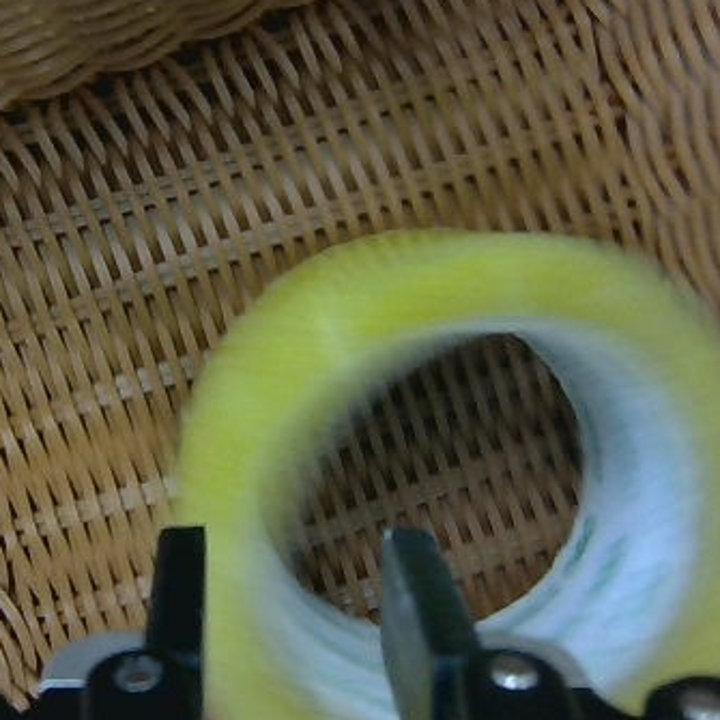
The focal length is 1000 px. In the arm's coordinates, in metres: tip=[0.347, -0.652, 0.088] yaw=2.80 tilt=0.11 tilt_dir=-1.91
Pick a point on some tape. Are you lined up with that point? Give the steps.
Tape: pixel (652, 594)
Going straight down, the gripper lands at: (281, 524)
Error right in the picture ≈ 0.078 m
Error up in the picture ≈ -0.019 m
Picture right, in the arm's axes = (cos(yaw), sin(yaw)) = (cos(2.80), sin(2.80)) = (-0.942, 0.335)
Picture up, in the arm's axes = (-sin(yaw), cos(yaw)) = (-0.335, -0.942)
Move = error right * picture right + error up * picture up = 0.078 * (-0.942, 0.335) + (-0.019) * (-0.335, -0.942) = (-0.067, 0.044) m
New position = tip + move = (0.347, -0.652) + (-0.067, 0.044) = (0.280, -0.608) m
Length of the move = sqrt((-0.067)^2 + 0.044^2) = 0.080 m
Lined up (within 0.02 m)? 0.080 >= 0.02, so no
